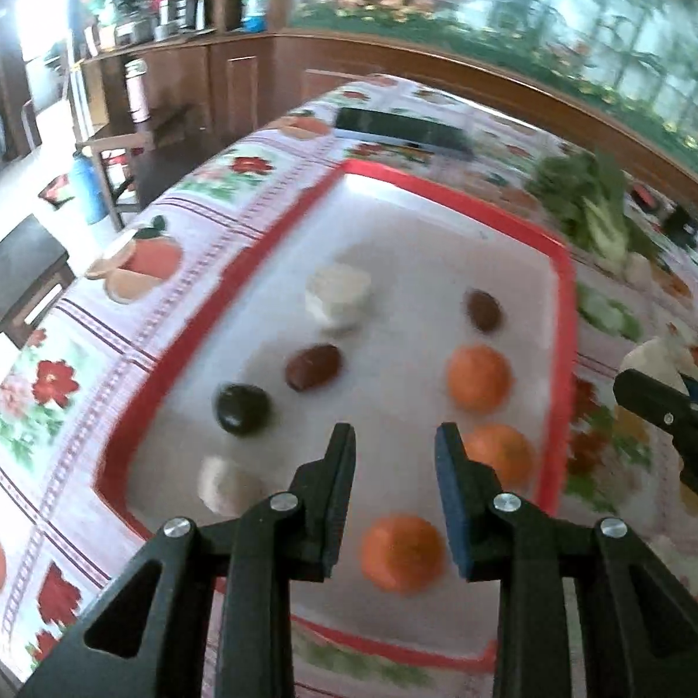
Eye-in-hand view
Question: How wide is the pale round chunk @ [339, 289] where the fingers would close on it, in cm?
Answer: 3.4 centimetres

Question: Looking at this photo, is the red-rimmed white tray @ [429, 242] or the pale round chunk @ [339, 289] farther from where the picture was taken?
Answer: The red-rimmed white tray

